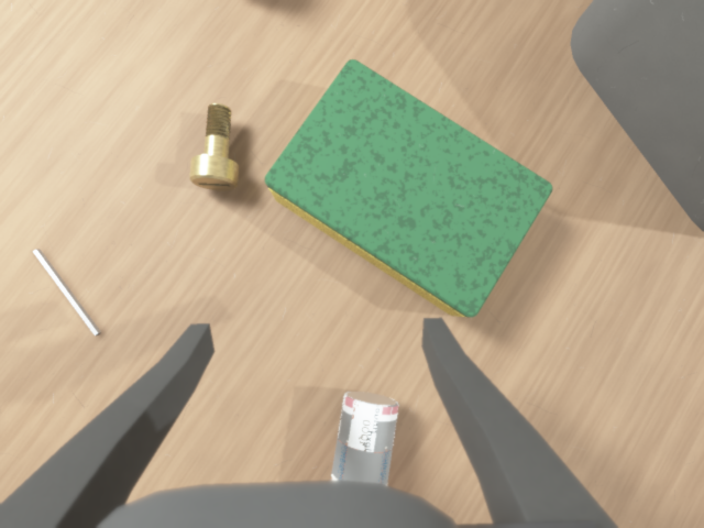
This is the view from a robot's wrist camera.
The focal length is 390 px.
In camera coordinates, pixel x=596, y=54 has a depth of 0.205 meters.
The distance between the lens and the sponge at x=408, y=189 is 0.177 meters.
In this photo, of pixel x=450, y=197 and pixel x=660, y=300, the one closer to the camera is pixel x=450, y=197.
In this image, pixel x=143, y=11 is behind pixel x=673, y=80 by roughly 0.036 meters.
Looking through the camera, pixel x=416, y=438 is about 0.194 meters away.
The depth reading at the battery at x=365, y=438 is 0.168 meters.
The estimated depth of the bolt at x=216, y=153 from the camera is 0.190 meters.
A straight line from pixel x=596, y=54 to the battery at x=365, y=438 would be 0.227 meters long.
